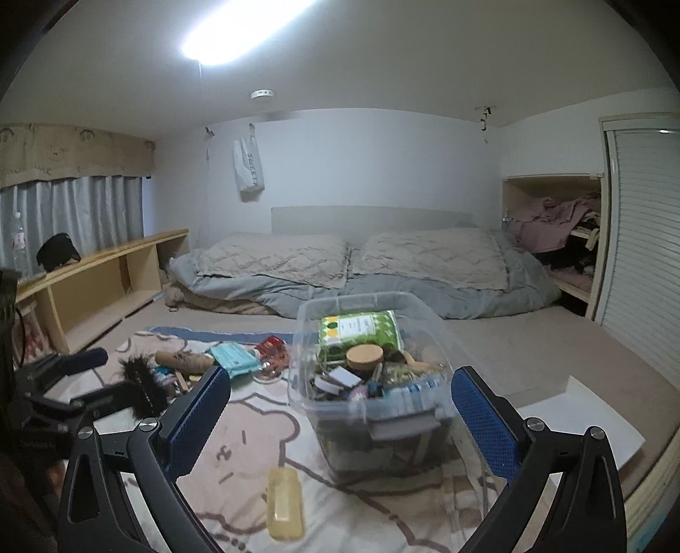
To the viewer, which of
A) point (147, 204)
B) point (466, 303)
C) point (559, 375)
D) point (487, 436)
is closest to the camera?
point (487, 436)

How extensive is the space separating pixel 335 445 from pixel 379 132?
1.44 metres

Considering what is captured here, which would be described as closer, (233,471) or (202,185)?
(233,471)

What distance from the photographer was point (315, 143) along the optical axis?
1258 millimetres

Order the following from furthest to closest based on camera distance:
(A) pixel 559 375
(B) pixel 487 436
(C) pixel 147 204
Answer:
1. (C) pixel 147 204
2. (A) pixel 559 375
3. (B) pixel 487 436

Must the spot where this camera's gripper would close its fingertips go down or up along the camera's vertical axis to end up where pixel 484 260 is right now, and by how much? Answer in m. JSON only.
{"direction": "up", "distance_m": 0.176}

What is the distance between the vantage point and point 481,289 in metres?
0.97

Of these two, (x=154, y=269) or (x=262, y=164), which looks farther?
(x=262, y=164)

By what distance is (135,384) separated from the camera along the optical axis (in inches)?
4.85

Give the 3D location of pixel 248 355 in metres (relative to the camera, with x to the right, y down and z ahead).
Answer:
(-0.242, 0.160, 0.633)

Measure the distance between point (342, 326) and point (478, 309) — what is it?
2.126 ft

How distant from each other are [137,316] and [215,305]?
38.2cm

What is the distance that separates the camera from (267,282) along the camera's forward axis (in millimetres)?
1005

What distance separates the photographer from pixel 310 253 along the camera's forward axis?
1.07m

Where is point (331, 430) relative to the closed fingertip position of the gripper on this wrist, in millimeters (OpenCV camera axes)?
(-16, 137, 171)

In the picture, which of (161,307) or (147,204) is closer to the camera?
(161,307)

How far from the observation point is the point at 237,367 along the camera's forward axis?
573 mm

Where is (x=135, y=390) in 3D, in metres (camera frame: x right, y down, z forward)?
(-0.135, 0.063, 0.123)

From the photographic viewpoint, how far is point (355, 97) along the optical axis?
104.5 centimetres

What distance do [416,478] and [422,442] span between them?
0.07 meters

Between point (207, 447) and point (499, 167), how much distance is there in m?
1.87

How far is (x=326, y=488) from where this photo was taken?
1.070 feet

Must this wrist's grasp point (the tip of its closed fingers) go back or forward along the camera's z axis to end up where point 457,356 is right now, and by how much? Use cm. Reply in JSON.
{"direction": "forward", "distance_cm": 23.3}

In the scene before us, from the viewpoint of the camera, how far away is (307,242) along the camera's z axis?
1.14 metres

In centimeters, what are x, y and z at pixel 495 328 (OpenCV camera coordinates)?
(55.1, 12.6, 83.0)

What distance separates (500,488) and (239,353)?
650 millimetres

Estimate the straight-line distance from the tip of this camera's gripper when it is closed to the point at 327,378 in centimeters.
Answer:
29.7
